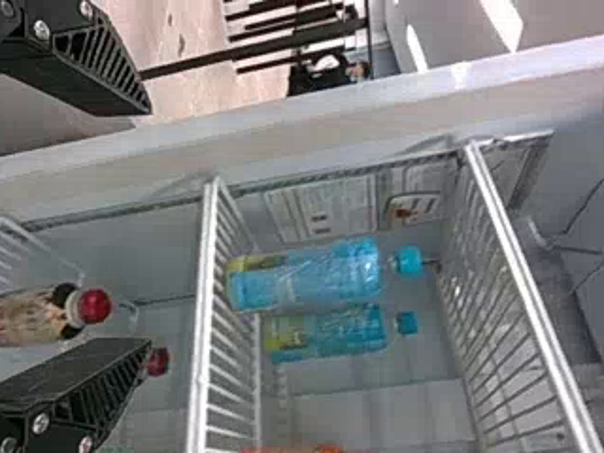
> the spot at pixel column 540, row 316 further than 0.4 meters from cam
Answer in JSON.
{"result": false}
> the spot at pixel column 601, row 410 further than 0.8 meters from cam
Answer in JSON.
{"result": false}
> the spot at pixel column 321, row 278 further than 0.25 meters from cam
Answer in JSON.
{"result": true}
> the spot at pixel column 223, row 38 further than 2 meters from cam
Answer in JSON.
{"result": true}
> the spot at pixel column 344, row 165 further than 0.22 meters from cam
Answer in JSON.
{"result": true}
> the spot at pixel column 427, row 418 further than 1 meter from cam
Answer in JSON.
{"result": false}
